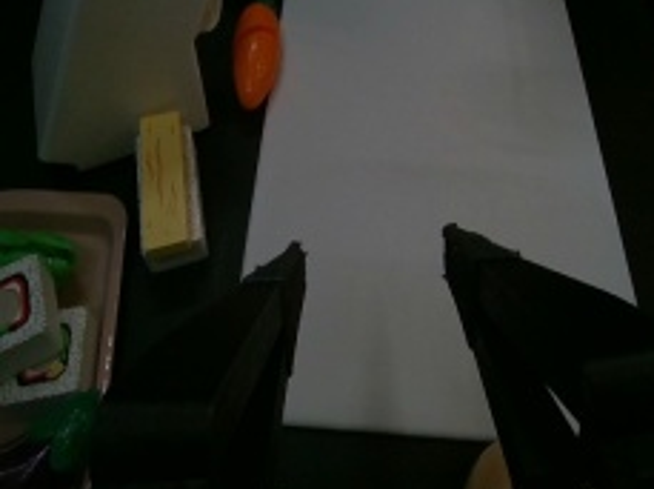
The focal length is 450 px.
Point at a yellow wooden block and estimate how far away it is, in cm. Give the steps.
Position in the image: (161, 150)
Edge pixels: (141, 185), (187, 183)
Size in the image = sqrt((187 - 141)^2 + (185 - 183)^2) = 46 px
Real size: about 2.8 cm
Depth = focal length * real size / size in the image = 450 * 2.8 / 46 = 27.4 cm
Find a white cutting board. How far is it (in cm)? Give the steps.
Position in the image: (404, 104)
Edge pixels: (261, 165), (614, 220)
Size in the image = sqrt((614 - 261)^2 + (220 - 165)^2) = 357 px
Real size: about 27.7 cm
Depth = focal length * real size / size in the image = 450 * 27.7 / 357 = 34.9 cm
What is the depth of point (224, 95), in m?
0.356
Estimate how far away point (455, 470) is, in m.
0.266
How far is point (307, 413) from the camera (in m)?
0.268
